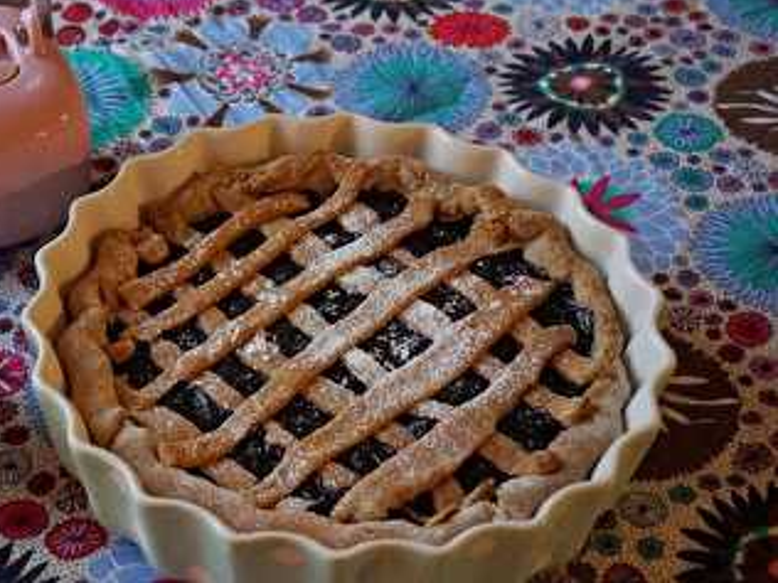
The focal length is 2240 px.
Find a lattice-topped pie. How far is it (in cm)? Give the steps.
Position in the image: (345, 352)
Edge pixels: (65, 328), (626, 377)
Apparent span = √((626 - 65)² + (377 - 328)²) = 563 px
Physical span ≈ 23.8 cm
Depth = focal length × physical span / apparent span = 2240 × 23.8 / 563 = 94.7 cm
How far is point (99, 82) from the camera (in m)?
1.148
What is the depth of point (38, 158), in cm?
101.2
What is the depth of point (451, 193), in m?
1.000
